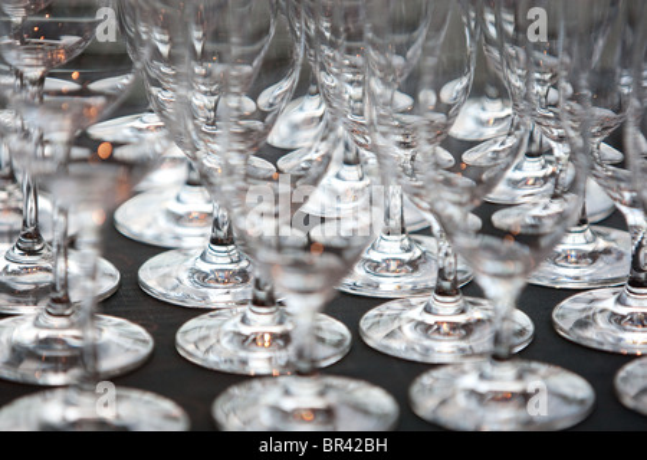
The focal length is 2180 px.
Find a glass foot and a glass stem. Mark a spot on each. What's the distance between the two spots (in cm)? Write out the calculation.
Glass foot: at (305, 406), depth ≈ 76.0 cm
Glass stem: at (88, 305), depth ≈ 76.4 cm
Difference in the image plane ≈ 8.4 cm
Depth difference = 76.4 - 76.0 = 0.4 cm
Straight-line distance = √(difference in the image plane² + depth difference²) = √(8.4² + 0.4²) = 8.4 cm
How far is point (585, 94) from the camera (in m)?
0.847
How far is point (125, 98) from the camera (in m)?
0.845
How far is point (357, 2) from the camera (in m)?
0.843
